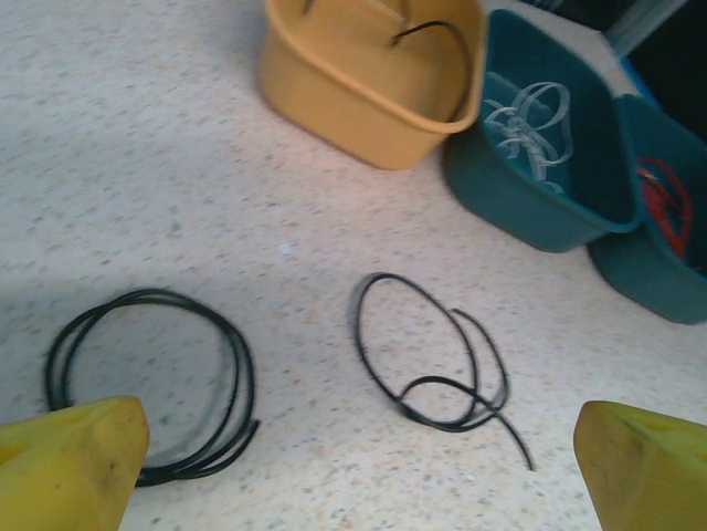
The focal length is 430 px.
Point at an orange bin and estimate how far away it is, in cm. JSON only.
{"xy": [381, 115], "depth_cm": 27.8}
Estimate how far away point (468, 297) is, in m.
0.314
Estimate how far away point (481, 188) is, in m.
0.330
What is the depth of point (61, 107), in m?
0.247
